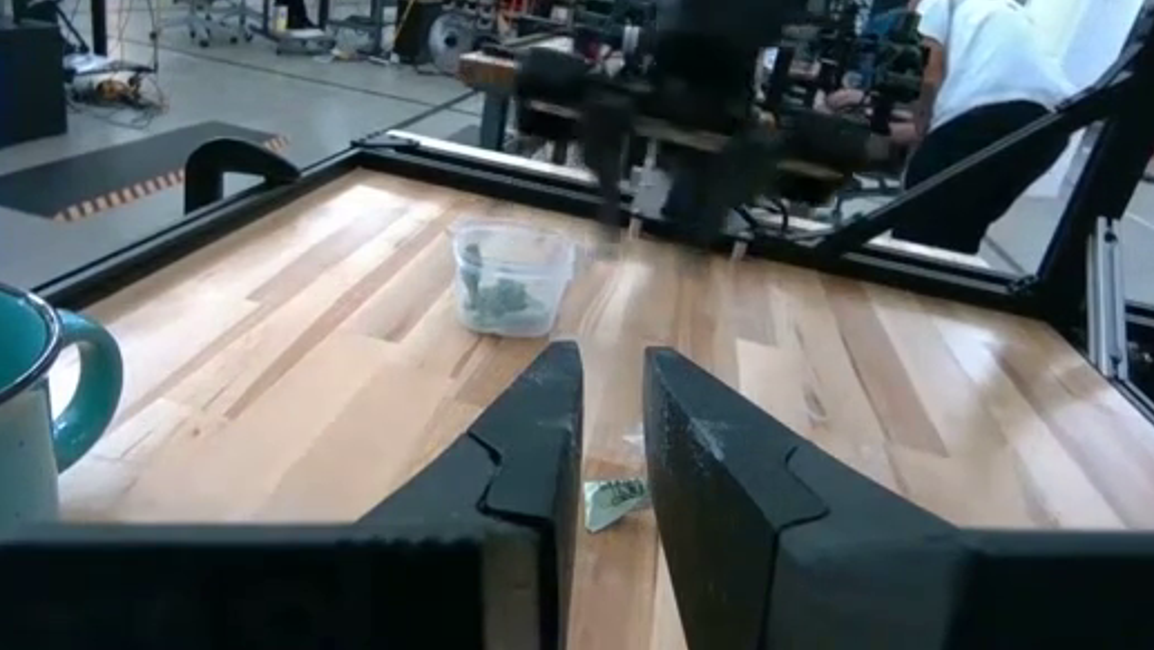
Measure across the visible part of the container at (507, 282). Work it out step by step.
Physical size ≈ 7.8 cm
Edges: (456, 278), (570, 278)
Size in the image = 570 − 456 = 114 px
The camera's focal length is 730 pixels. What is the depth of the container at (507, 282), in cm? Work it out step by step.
Depth = focal length × physical size / size in the image = 730 × 7.8 / 114 = 49.9 cm
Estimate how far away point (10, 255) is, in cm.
215.8
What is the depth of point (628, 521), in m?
0.352
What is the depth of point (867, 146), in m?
0.358
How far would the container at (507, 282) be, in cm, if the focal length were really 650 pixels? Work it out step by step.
Depth = focal length × physical size / size in the image = 650 × 7.8 / 114 = 44.5 cm
